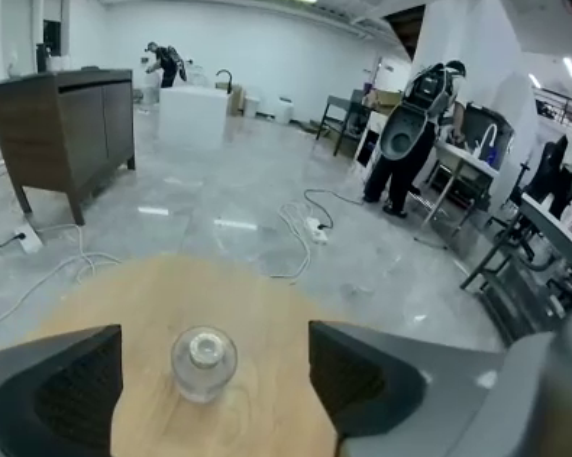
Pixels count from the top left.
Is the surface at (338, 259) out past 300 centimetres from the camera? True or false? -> False.
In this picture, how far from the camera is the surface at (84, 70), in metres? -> It's 0.578 metres away.
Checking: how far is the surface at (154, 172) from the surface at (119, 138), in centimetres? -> I get 43.3 centimetres.
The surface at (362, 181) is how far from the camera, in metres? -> Somewhere near 2.689 metres.
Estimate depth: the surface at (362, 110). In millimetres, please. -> Somewhere near 3154 millimetres.
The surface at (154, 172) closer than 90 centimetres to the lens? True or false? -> False.
